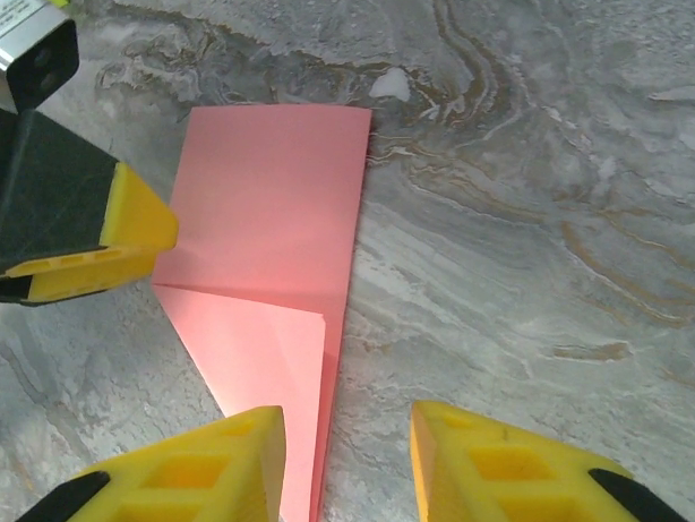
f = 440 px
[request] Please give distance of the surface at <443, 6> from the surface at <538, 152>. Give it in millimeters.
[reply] 95 mm
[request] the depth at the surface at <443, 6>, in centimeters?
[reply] 21.9 cm
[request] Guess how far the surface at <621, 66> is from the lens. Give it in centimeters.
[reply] 18.0 cm
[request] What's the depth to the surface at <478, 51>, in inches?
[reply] 8.1 in
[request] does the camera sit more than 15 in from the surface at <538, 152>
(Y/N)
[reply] N
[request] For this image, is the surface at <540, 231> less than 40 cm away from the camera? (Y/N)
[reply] Y
